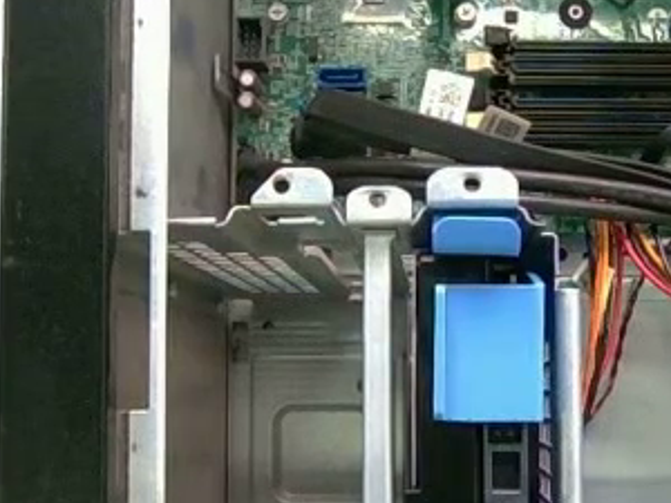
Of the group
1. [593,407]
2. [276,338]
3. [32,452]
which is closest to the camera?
[32,452]

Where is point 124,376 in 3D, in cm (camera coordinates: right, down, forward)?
(-3.6, 2.2, 15.9)

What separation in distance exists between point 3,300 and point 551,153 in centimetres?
14.7

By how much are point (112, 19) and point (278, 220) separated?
0.154 ft

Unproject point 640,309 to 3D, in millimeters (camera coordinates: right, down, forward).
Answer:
(112, 21, 315)

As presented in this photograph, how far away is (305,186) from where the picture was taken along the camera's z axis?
171mm

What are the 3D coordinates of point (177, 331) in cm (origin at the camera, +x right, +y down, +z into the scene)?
(-4.4, 2.3, 25.5)

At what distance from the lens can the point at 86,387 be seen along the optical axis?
154mm

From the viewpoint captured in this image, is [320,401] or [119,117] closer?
[119,117]

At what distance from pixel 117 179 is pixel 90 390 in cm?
3.7

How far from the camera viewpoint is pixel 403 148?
0.816 feet

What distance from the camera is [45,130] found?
16.1 centimetres

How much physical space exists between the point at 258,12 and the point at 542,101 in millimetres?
104

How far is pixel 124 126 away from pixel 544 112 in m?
0.179

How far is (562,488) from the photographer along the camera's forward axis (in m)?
0.166

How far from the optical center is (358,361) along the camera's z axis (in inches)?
12.49

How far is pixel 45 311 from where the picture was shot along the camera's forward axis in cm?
15.6

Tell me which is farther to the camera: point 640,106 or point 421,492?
point 640,106

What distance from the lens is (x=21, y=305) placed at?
15.7 centimetres

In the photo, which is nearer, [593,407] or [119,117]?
[119,117]

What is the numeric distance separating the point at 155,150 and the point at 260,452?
0.573 feet

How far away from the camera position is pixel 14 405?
0.154m

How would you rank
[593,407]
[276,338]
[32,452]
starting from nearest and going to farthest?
[32,452], [593,407], [276,338]
